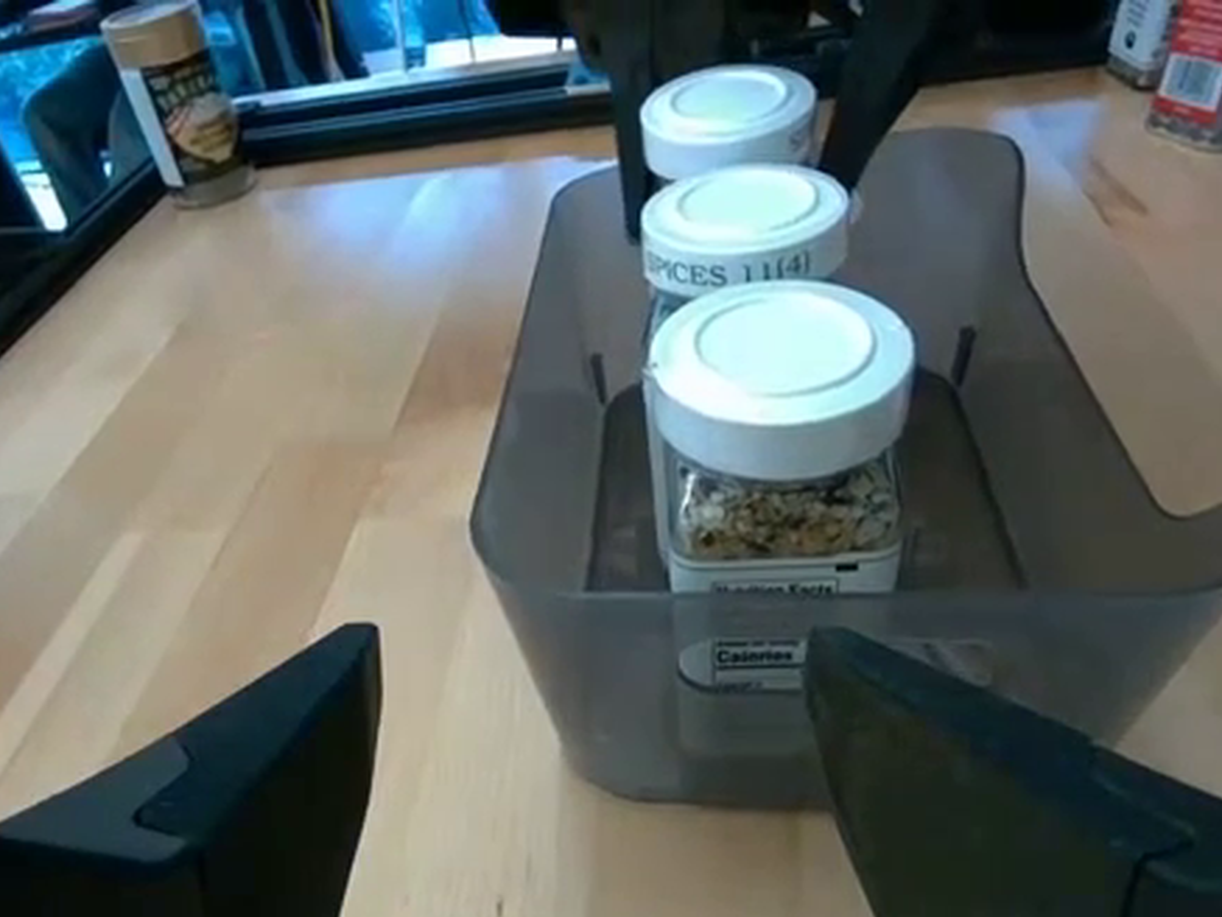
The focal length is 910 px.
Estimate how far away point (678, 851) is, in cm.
20.9
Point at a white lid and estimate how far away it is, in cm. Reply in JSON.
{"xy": [778, 359], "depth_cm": 15.5}
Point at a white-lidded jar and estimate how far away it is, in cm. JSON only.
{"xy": [742, 225], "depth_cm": 19.1}
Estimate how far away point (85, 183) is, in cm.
250.4
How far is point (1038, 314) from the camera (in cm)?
24.3
